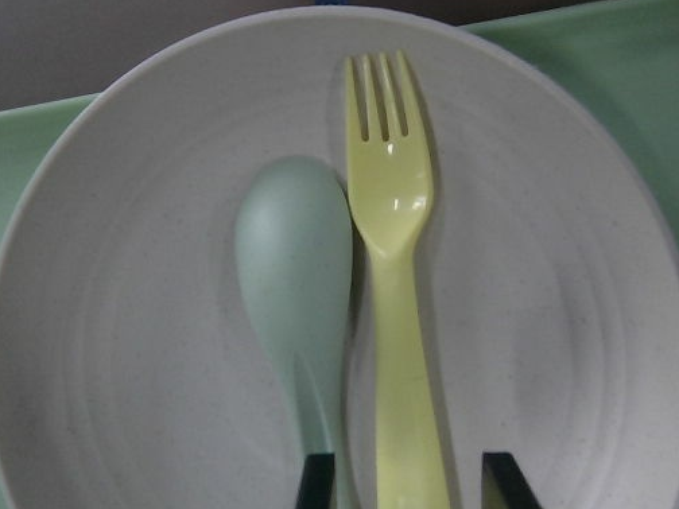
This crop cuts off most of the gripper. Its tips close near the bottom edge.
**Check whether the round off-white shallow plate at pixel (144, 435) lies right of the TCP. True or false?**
False.

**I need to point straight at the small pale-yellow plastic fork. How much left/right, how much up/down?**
0.1 in to the left; 3.2 in up.

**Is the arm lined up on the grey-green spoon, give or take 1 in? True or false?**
False.

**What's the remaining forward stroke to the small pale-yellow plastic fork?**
1.3 in.

